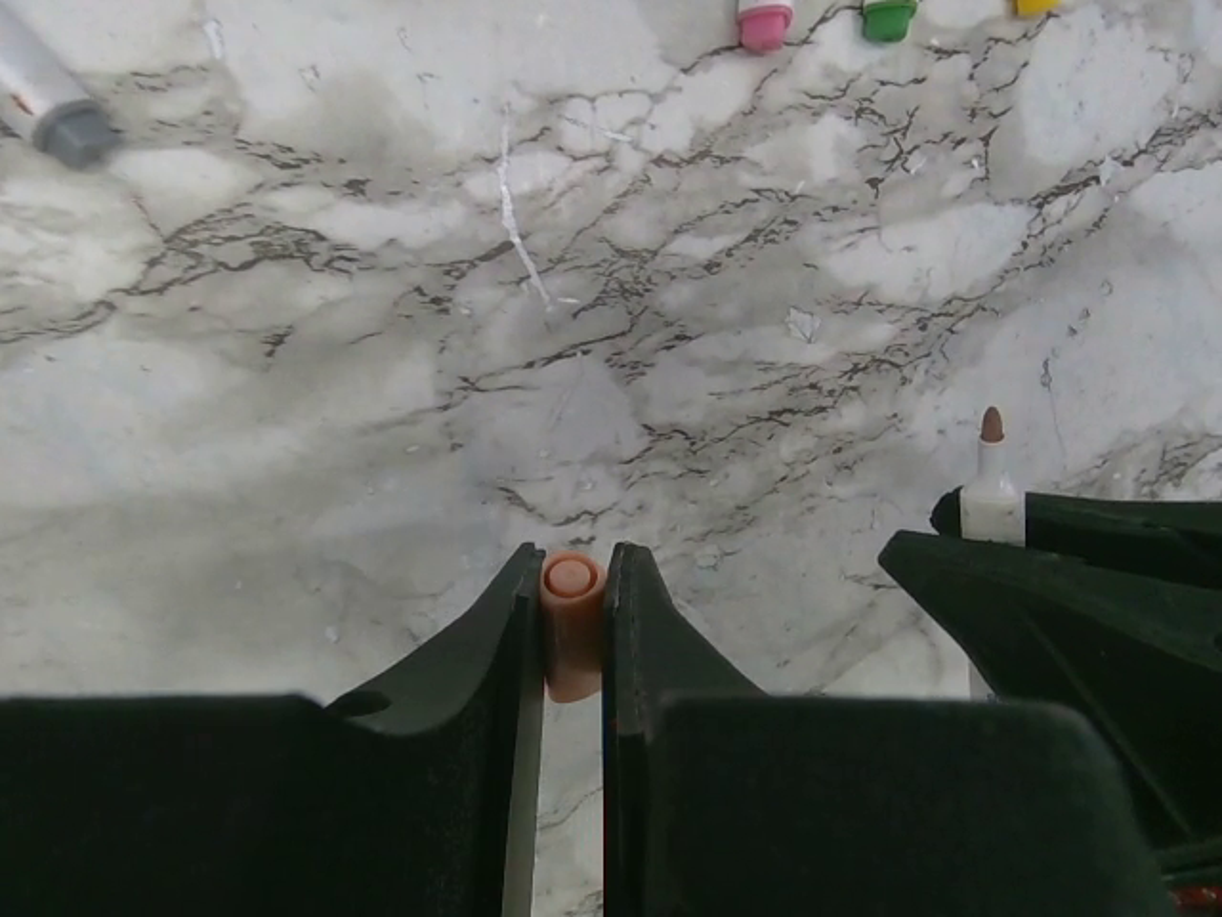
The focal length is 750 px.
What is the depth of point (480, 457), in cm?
17.8
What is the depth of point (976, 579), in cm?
16.3
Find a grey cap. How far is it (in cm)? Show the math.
Position in the image: (79, 138)
Opposite edges: (51, 154), (103, 118)
Size in the image = √((103 - 51)² + (154 - 118)²) = 63 px
Actual size ≈ 1.1 cm
Distance = focal length × actual size / size in the image = 750 × 1.1 / 63 = 13.1 cm
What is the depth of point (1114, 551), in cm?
15.7
